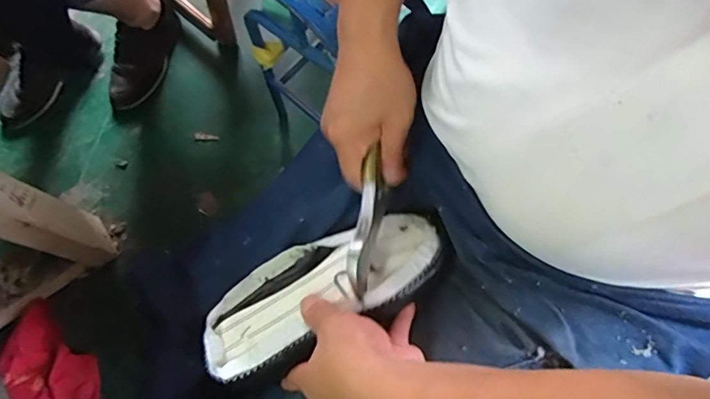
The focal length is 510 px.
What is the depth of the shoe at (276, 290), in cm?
44.0
